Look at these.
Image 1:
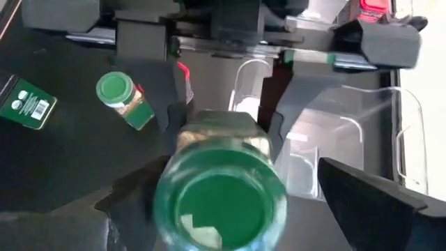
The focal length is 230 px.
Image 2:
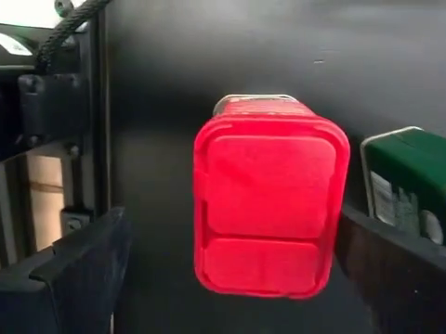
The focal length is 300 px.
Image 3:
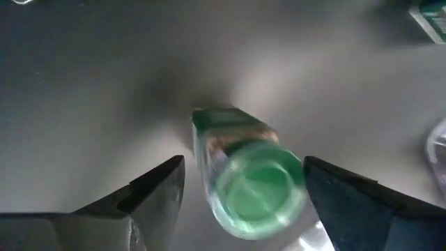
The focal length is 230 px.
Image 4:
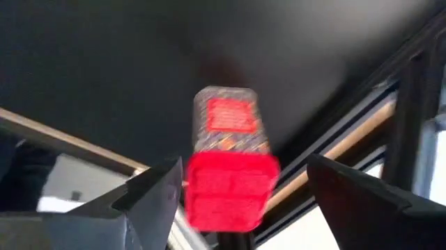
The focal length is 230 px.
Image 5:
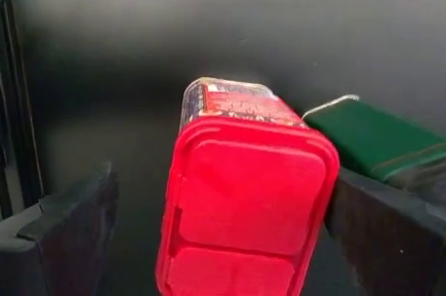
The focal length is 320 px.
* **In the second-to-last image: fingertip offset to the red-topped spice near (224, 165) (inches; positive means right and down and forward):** (-0.4, 0.2, 0.3)
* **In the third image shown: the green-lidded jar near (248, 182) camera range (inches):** 3.8
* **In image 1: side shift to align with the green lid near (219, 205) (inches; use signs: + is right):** -0.5
